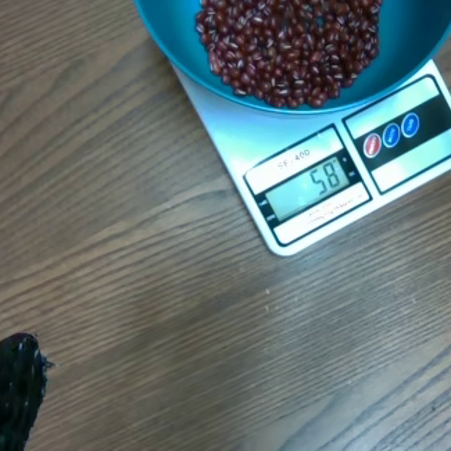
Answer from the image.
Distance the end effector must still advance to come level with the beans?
Along the tool axis, the beans sit beyond the tool tip by 221 mm.
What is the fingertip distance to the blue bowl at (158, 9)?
The gap between the jaw tips and the blue bowl is about 205 mm.
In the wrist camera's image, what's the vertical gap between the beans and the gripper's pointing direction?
Aligning the fingers with the beans, as seen in the wrist camera, takes a vertical move of 48 mm up.
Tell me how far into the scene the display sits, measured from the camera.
In camera coordinates, the display has a depth of 291 mm.
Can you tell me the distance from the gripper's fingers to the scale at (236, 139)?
The separation between the fingertips and the scale measures 209 mm.
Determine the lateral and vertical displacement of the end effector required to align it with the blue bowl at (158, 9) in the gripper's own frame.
In gripper coordinates, pointing the fingers straight at the blue bowl at (158, 9) calls for a shift of 56 mm left and 60 mm up.
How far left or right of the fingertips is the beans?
Measured sideways from the fingers, the position of the beans is 16 mm right.
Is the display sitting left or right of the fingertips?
Measured against the claw, the display lies right.
